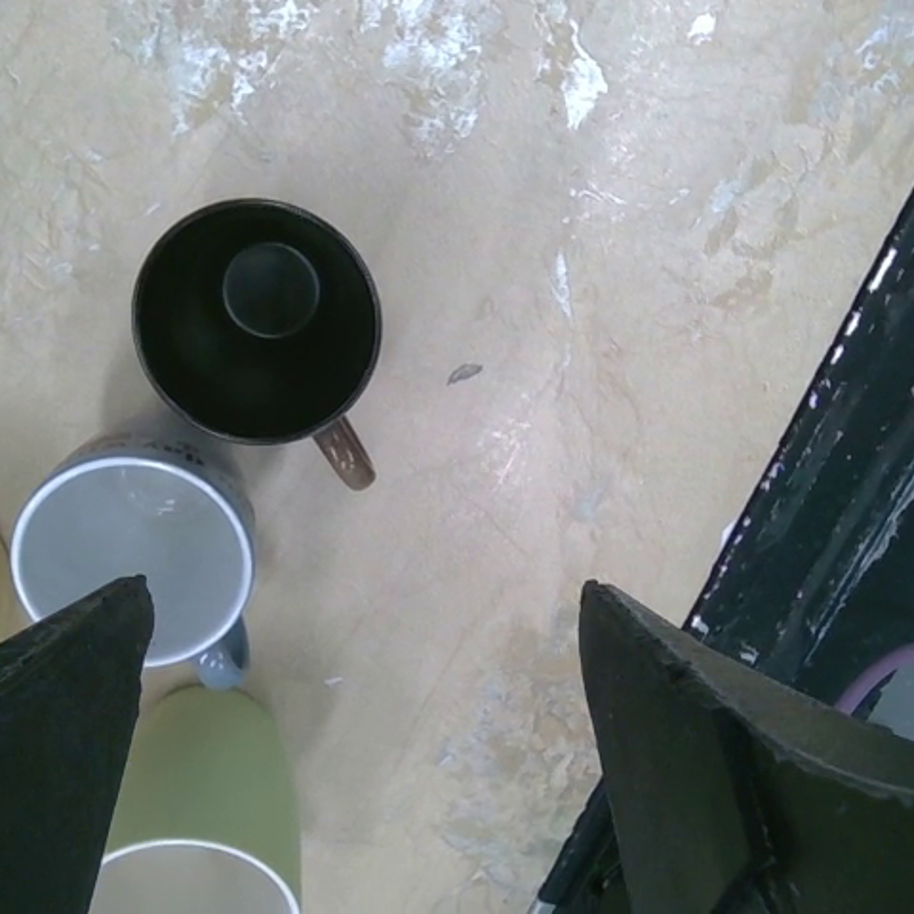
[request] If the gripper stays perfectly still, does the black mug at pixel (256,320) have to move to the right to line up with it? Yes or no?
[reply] Yes.
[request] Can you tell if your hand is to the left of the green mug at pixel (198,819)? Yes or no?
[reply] No.
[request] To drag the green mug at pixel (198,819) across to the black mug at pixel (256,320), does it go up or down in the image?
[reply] Up.
